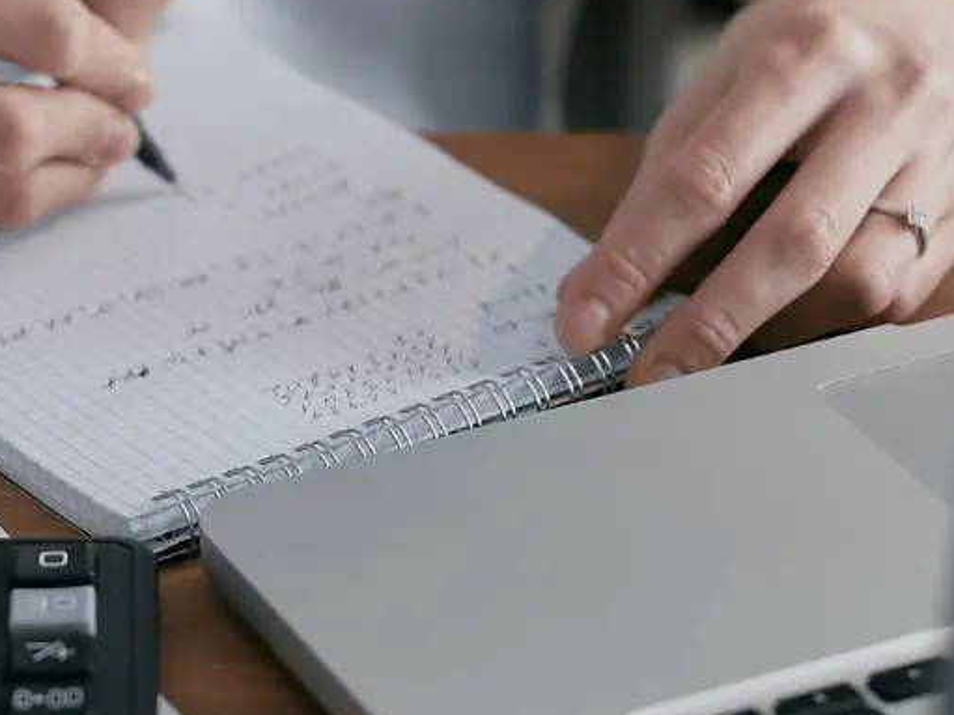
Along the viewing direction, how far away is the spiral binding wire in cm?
Approx. 68.2 centimetres.

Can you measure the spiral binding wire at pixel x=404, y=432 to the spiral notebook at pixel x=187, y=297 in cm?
Approx. 8.9 centimetres.

